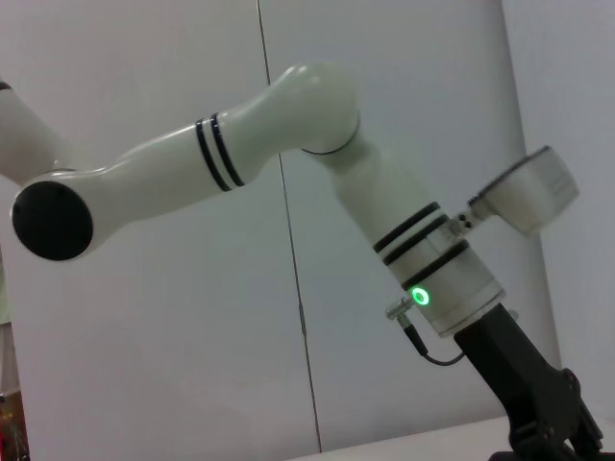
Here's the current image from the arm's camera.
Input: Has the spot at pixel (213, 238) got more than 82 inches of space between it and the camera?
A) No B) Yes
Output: A) No
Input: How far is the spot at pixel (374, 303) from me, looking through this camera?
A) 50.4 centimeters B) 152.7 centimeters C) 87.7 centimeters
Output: C) 87.7 centimeters
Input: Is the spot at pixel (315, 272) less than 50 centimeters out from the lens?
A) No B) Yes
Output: A) No
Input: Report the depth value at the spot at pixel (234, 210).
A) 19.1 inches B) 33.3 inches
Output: B) 33.3 inches
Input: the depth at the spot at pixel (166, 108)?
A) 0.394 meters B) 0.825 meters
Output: B) 0.825 meters
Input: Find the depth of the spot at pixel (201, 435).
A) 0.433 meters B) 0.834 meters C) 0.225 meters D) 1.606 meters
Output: B) 0.834 meters
